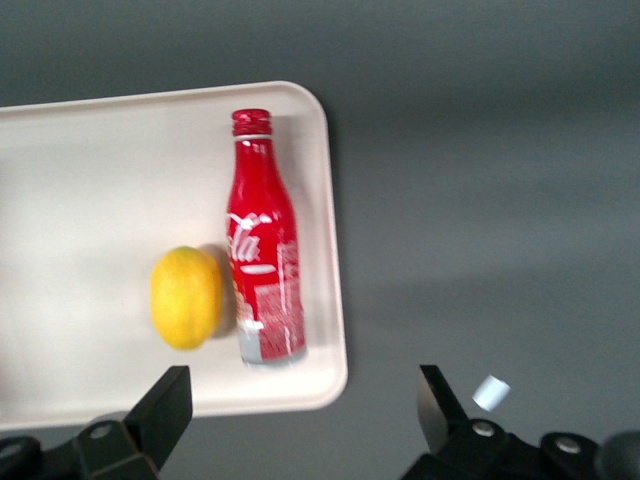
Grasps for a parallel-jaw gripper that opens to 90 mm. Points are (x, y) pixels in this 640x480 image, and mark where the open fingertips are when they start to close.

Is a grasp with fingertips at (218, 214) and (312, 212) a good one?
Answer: Yes

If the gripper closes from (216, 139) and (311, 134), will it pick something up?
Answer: No

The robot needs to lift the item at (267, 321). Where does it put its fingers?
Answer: [[220, 242], [312, 236]]

